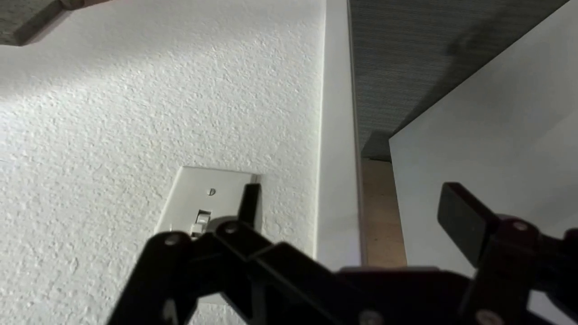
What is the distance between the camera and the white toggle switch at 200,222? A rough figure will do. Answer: 0.26 m
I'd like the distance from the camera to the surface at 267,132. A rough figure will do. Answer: 0.33 m
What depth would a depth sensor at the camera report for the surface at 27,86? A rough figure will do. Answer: 0.36 m
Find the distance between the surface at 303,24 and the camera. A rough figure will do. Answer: 0.48 m
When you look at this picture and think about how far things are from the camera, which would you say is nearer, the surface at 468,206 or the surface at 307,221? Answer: the surface at 468,206
